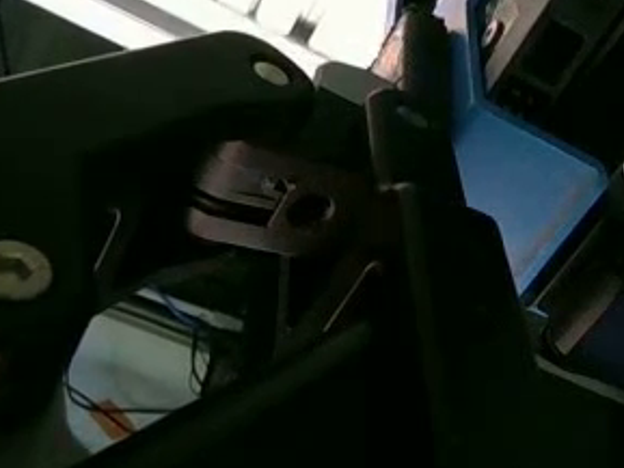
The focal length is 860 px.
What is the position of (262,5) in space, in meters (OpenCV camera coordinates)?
(-0.019, -0.090, 0.335)

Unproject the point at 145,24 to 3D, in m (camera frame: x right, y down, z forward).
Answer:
(-0.065, -0.083, 0.345)

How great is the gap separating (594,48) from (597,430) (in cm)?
6.1

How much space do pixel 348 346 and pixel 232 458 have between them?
0.018m

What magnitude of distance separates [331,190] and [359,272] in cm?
1.6

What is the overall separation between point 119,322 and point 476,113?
1269mm

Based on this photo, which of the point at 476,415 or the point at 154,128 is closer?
the point at 476,415

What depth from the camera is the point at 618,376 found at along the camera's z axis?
10.5 cm

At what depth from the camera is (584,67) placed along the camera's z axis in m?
0.122

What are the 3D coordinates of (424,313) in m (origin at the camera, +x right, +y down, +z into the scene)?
(0.011, 0.007, 0.080)

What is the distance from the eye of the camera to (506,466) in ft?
0.227

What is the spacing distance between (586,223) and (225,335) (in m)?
1.143

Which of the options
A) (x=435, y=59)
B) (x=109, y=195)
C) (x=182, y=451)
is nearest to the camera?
(x=182, y=451)

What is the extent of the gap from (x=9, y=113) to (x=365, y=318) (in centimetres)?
4.1

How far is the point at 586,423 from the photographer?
8.4 centimetres

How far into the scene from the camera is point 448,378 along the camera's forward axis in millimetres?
75

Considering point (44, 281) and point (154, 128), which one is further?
point (154, 128)

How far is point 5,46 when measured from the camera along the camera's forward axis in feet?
4.037

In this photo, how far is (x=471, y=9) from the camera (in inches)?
5.87

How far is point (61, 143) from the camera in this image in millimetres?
87

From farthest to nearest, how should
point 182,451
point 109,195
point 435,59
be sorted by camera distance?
point 435,59, point 109,195, point 182,451

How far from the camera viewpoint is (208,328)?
127.1 cm
